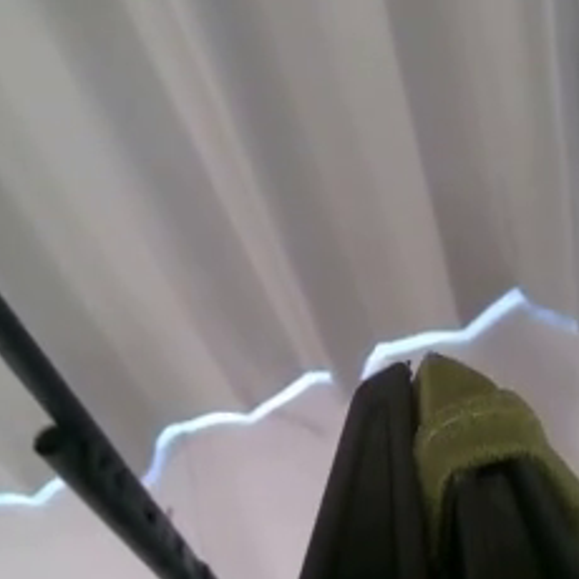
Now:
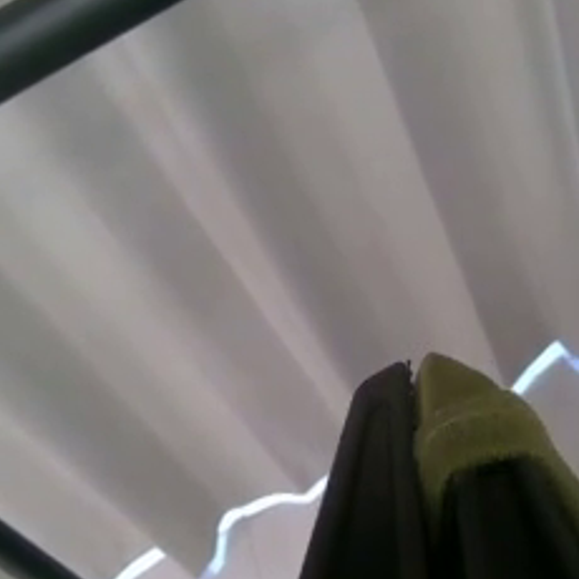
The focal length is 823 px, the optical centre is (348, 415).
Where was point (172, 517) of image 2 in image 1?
[110, 422]
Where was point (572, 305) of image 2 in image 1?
[536, 256]
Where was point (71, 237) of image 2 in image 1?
[38, 89]
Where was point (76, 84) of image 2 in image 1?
out of view
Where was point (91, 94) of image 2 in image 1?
out of view
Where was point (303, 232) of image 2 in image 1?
[277, 125]
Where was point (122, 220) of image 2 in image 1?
[93, 79]
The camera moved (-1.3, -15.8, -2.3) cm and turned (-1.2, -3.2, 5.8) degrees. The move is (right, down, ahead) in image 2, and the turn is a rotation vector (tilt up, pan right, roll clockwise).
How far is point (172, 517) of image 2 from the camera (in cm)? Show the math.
In image 1: (110, 422)
Lens distortion: small
With the camera's turn undone = (110, 422) rotated by (1.2, 3.2, -5.8) degrees = (160, 426)
Parallax in y = 426 − 517 = -91 px
Pixels from centre = 426 − 415 = 11 px
Depth = (focal length × move down − pixels from centre × move ahead) / parallax = (823 × (-15.8) − 11 × (-2.3)) / (-91) = (-13003.4 − (-25.3)) / (-91) = -12978.1 / (-91) = 142.6 cm
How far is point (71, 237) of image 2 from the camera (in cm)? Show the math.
In image 1: (38, 89)
Lens distortion: small
With the camera's turn undone = (38, 89) rotated by (1.2, 3.2, -5.8) degrees = (56, 106)
Parallax in y = 106 − 237 = -131 px
Pixels from centre = 106 − 415 = -309 px
Depth = (focal length × move down − pixels from centre × move ahead) / parallax = (823 × (-15.8) − (-309) × (-2.3)) / (-131) = (-13003.4 − 710.7) / (-131) = -13714.1 / (-131) = 104.7 cm
